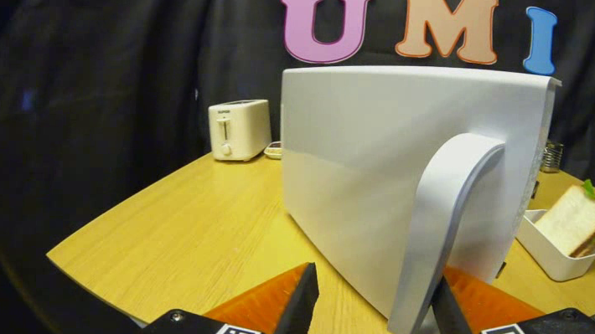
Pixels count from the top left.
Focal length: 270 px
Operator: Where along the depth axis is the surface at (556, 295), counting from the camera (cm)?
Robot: 15.3 centimeters or so.
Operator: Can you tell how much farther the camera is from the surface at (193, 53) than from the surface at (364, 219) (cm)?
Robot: Roughly 62.7 centimeters farther from the camera.
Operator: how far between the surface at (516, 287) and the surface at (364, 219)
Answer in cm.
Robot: Roughly 21.4 centimeters.
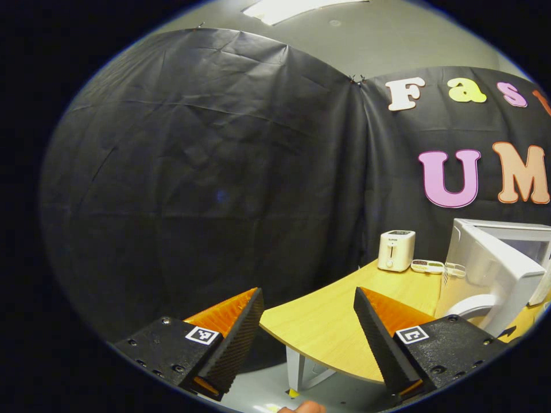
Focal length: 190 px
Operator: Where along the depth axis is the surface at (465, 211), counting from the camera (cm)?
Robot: 44.9 centimeters or so.
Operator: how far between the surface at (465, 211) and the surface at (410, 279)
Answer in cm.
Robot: Roughly 42.2 centimeters.
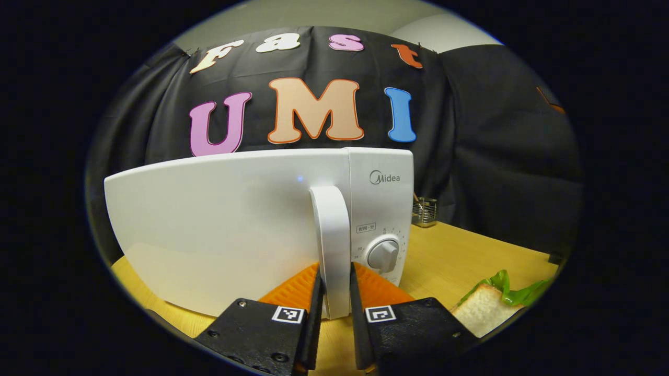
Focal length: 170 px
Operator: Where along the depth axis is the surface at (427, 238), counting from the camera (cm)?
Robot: 41.5 centimeters or so.
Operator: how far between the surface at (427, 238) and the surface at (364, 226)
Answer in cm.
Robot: Roughly 39.1 centimeters.
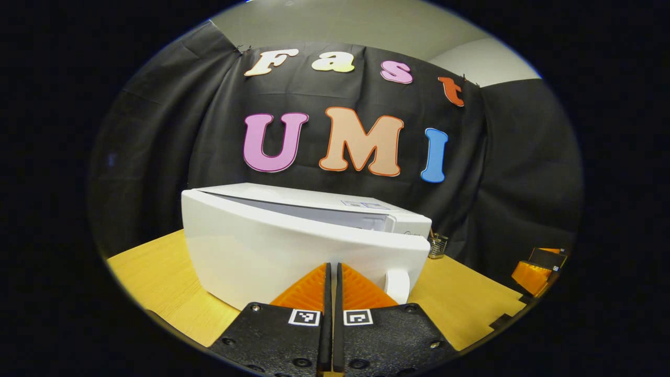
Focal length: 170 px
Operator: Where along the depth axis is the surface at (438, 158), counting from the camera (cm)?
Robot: 66.8 centimeters or so.
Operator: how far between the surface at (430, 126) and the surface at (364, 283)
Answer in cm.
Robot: Roughly 83.8 centimeters.
